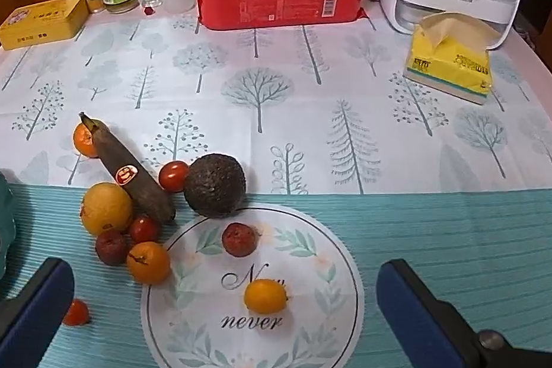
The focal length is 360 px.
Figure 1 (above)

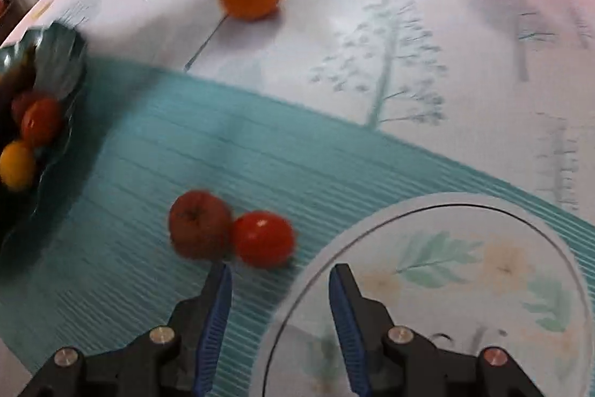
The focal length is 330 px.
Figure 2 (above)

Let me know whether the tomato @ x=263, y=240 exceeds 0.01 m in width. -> Yes
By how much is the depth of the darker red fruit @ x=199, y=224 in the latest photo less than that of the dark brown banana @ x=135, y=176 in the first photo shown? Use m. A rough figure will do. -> 0.23 m
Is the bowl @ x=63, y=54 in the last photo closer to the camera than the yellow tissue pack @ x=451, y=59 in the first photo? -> Yes
